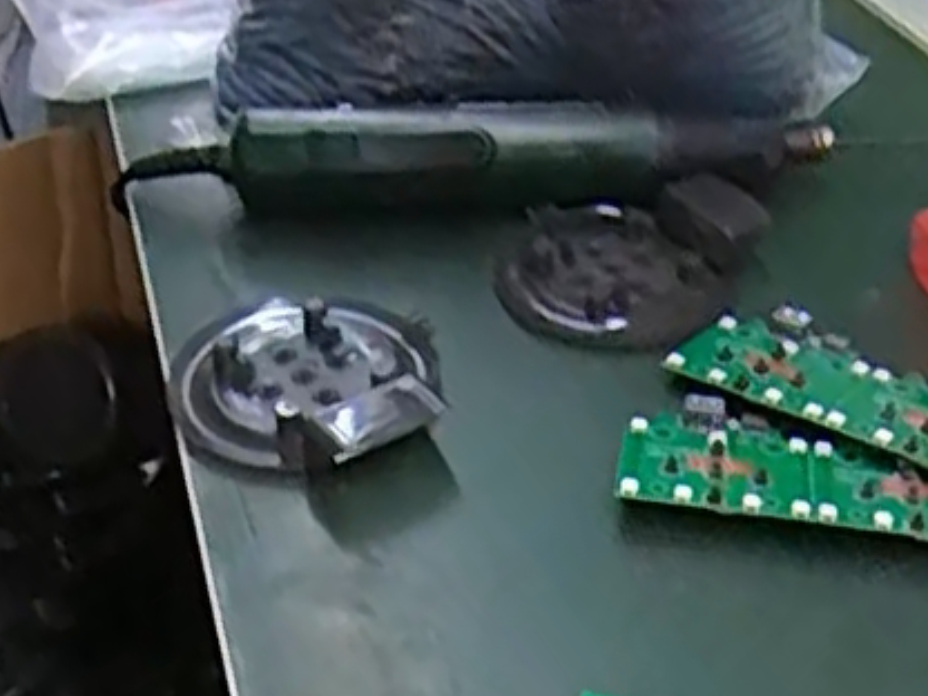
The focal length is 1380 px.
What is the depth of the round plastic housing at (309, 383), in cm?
46.7
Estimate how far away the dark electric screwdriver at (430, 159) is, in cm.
55.4
